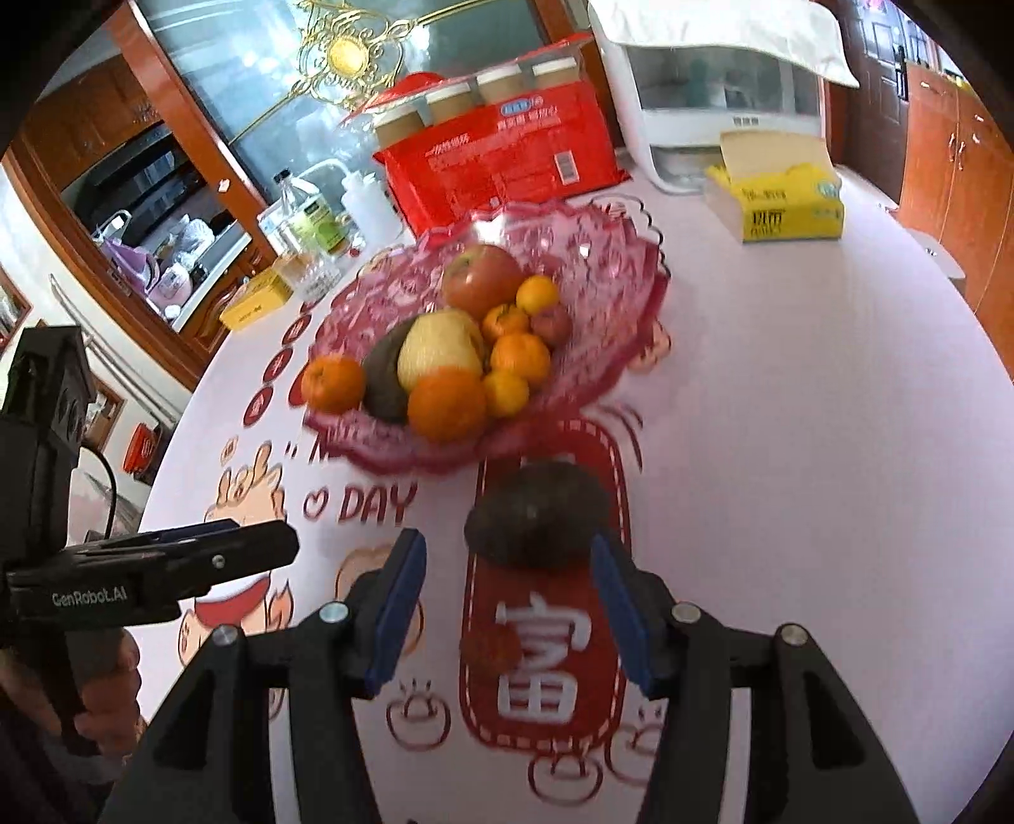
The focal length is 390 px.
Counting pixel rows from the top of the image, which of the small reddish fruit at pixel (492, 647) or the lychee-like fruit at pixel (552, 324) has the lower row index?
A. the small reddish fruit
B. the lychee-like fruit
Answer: B.
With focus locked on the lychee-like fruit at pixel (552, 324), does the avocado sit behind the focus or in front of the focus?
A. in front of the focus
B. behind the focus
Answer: A.
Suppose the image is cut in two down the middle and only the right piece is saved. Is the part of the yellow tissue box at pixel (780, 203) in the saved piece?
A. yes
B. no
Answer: A.
